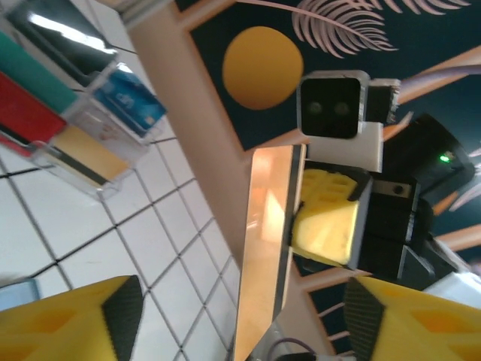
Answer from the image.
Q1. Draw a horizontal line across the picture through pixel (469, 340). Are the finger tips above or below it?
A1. Above.

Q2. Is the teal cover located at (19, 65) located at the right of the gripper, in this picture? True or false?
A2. False.

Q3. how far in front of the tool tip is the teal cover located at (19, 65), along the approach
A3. Roughly 226 mm.

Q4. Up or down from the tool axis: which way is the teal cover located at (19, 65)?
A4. Up.

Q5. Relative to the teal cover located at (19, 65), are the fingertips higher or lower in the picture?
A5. Lower.

